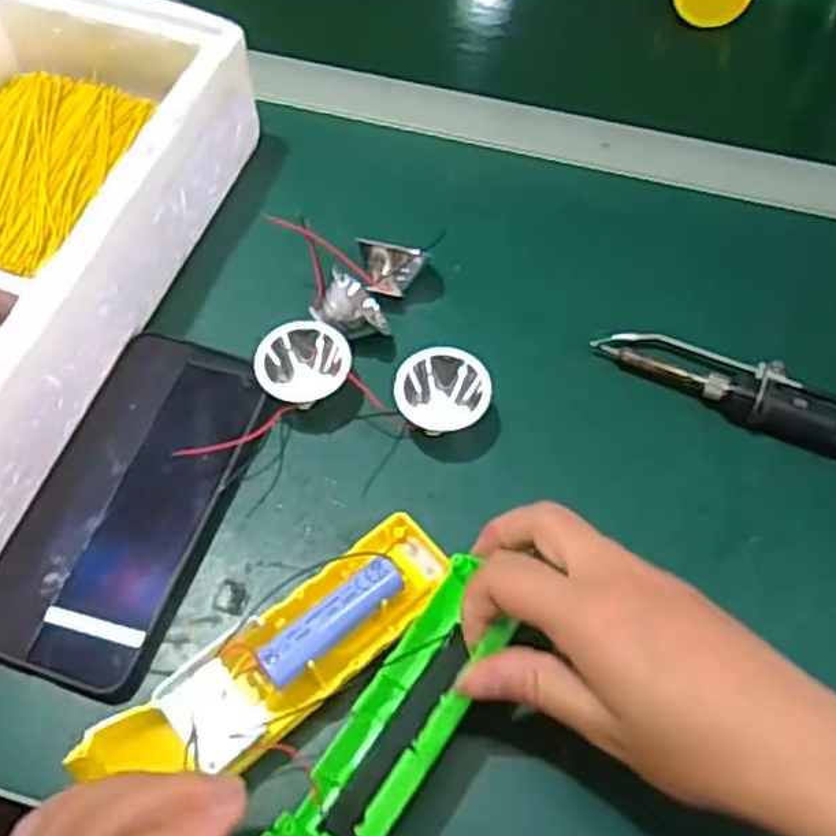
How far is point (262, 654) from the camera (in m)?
0.324
